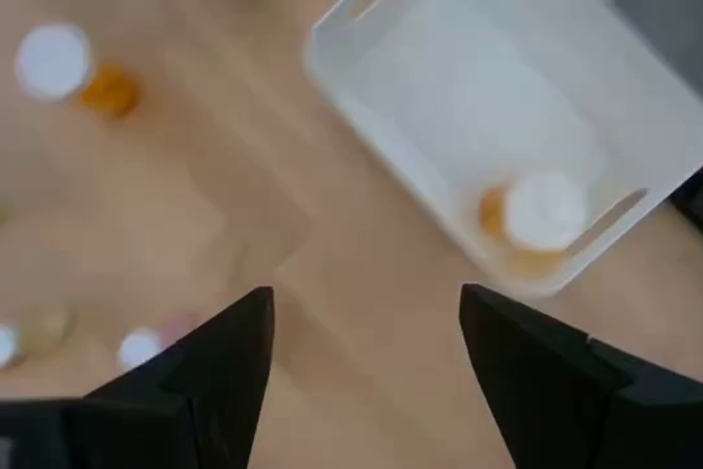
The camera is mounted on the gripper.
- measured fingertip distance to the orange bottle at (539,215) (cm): 16.1
